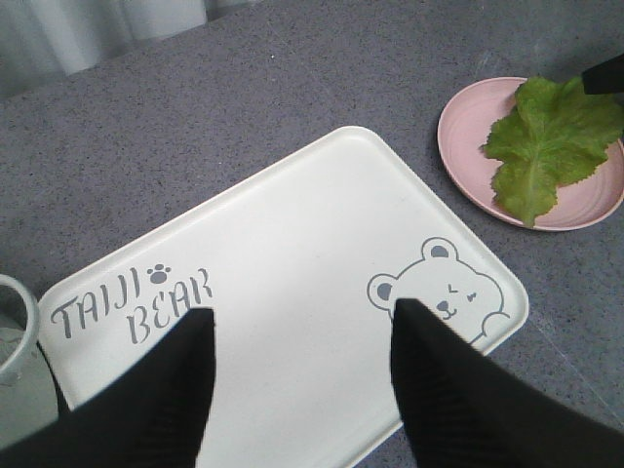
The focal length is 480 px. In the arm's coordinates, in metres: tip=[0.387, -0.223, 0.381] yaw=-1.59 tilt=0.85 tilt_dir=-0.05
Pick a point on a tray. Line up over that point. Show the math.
Tray: at (304, 253)
Spot straight below the gripper: (279, 422)
Error right in the picture ≈ 0.021 m
Error up in the picture ≈ 0.145 m
Picture right, in the arm's axes = (cos(yaw), sin(yaw)) = (cos(-1.59), sin(-1.59)) = (-0.019, -1.000)
Picture up, in the arm's axes = (-sin(yaw), cos(yaw)) = (1.000, -0.019)
Move = error right · picture right + error up · picture up = 0.021 · (-0.019, -1.000) + 0.145 · (1.000, -0.019) = (0.145, -0.024) m
New position = tip + move = (0.387, -0.223) + (0.145, -0.024) = (0.532, -0.247) m
Length of the move = √(0.145² + (-0.024)²) = 0.147 m
Already lined up (within 0.02 m)? 0.147 ≥ 0.02, so no
